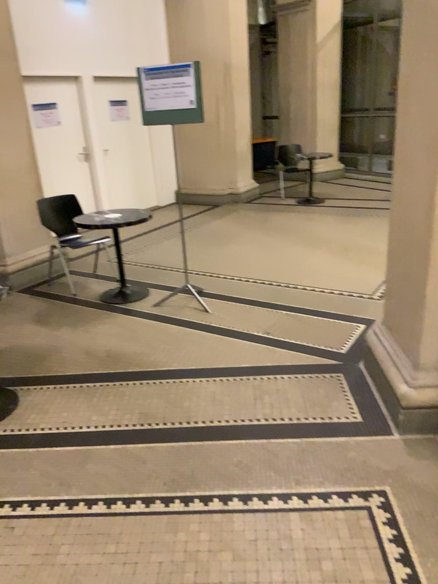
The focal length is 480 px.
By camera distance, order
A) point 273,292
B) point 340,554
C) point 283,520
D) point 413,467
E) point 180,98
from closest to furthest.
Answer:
point 340,554 < point 283,520 < point 413,467 < point 180,98 < point 273,292

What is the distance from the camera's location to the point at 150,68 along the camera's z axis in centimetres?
360

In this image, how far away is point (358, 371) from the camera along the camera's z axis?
284 centimetres

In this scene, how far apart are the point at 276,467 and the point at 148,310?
6.78 ft

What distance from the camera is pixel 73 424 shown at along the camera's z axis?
2.56 metres

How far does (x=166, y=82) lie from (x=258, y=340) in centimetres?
198

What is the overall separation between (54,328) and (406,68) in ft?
9.59

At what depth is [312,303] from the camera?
3.88 meters

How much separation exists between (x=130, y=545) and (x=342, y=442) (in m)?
1.06

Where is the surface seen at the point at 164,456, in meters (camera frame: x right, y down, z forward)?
(-0.25, 0.80, 2.27)

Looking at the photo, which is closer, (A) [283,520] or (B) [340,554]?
(B) [340,554]

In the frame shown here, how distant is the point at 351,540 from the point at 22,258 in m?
3.97

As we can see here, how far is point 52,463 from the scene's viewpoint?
2275mm

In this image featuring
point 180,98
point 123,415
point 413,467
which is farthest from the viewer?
point 180,98

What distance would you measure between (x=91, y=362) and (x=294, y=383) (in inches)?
52.5

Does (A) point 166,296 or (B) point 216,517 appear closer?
(B) point 216,517

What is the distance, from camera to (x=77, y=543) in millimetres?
1842

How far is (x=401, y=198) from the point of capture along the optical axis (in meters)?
2.44

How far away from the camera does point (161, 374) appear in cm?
300

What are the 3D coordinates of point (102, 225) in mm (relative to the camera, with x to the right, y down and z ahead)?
(-961, -498, 4039)

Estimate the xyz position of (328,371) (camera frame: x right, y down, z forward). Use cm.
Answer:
(66, 51, 288)

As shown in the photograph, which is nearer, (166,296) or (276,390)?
(276,390)

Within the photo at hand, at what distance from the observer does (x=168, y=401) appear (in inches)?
107
